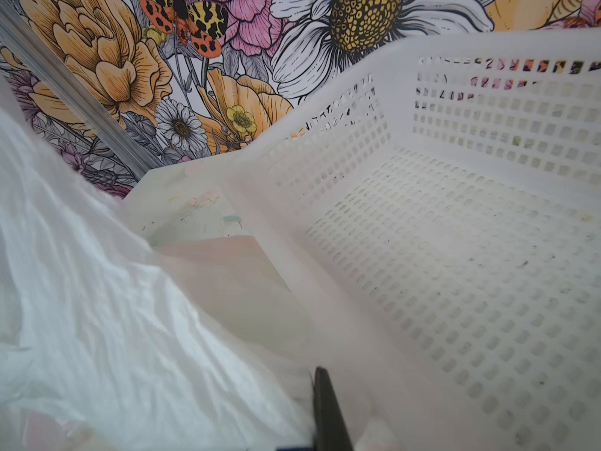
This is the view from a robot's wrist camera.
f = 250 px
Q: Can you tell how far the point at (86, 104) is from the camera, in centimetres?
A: 62
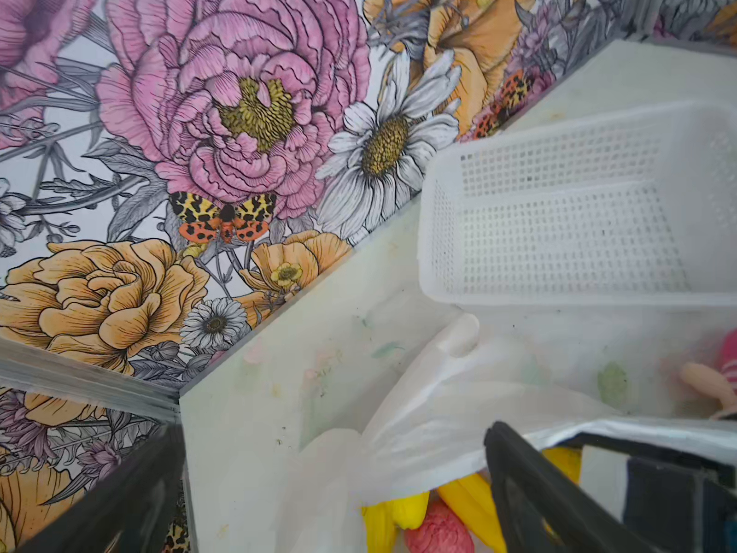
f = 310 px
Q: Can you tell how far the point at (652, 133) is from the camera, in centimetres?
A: 46
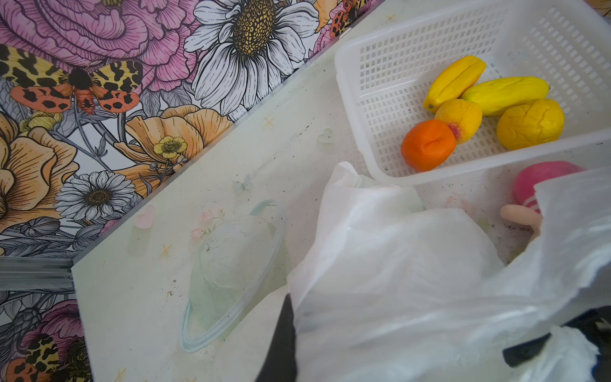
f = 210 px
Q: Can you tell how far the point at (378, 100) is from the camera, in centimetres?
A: 44
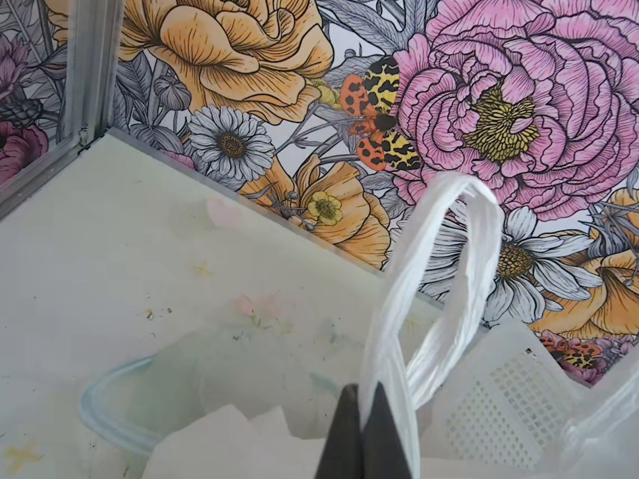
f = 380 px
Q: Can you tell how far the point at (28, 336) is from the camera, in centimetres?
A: 41
